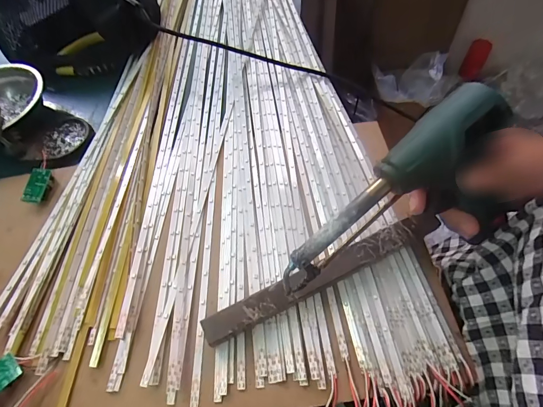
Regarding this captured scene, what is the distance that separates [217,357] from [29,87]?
0.421 metres

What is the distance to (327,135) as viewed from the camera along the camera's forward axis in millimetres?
359

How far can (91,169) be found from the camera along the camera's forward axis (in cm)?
36.0

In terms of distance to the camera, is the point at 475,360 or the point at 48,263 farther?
the point at 48,263

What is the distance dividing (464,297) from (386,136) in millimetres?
872

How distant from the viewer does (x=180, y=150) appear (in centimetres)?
37.1

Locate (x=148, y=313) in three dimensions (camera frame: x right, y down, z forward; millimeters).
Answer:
(-104, 93, 276)

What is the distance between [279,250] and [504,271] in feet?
0.594

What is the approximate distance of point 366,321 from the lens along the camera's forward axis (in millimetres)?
264

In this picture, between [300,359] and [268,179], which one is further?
[268,179]

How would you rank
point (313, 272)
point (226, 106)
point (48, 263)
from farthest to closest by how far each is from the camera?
1. point (226, 106)
2. point (48, 263)
3. point (313, 272)

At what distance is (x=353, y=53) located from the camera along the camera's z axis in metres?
1.181

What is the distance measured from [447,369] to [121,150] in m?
0.377

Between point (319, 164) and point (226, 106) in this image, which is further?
point (226, 106)

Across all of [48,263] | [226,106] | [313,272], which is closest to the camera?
[313,272]

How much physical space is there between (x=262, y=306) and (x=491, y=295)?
181 mm

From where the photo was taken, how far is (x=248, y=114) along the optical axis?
1.265 ft

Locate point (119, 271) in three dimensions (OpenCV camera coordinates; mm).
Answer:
(-136, 61, 293)

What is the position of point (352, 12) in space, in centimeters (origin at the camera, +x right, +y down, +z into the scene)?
(23.7, -56.1, 96.2)

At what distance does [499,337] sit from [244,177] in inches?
10.12

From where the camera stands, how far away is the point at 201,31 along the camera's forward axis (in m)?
0.487

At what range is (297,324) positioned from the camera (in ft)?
0.868

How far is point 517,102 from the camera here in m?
0.968
